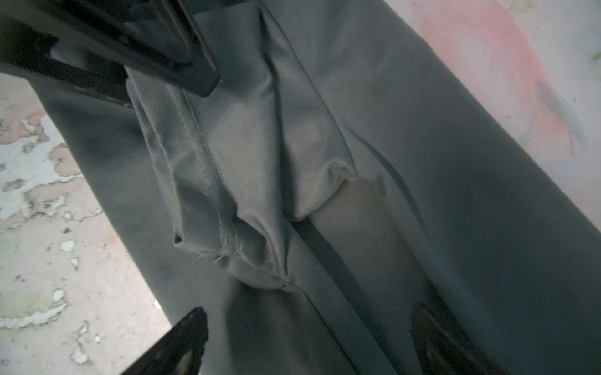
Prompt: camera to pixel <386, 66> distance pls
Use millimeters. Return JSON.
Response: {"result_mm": 147}

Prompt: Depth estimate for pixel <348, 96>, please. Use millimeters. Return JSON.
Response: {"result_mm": 141}

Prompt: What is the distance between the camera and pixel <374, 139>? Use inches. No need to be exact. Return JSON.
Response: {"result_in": 6}

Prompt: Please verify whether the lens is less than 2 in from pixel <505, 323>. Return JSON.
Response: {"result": false}

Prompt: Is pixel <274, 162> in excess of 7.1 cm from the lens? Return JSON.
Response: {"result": true}

